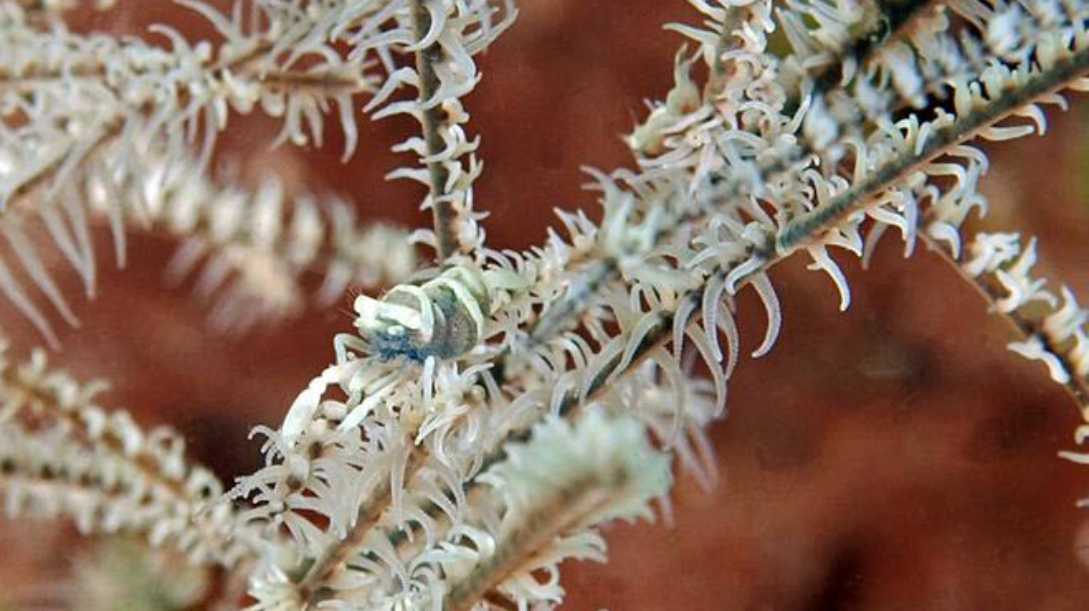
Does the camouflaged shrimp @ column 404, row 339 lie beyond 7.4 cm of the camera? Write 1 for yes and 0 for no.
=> 1
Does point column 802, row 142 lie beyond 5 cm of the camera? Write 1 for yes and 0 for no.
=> 1
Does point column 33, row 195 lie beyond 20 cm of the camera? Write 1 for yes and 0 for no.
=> 0
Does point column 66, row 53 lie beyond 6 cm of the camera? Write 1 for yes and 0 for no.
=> 1
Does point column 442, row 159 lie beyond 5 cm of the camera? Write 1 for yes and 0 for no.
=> 1
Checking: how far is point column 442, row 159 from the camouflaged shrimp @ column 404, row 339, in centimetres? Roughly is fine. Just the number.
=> 1
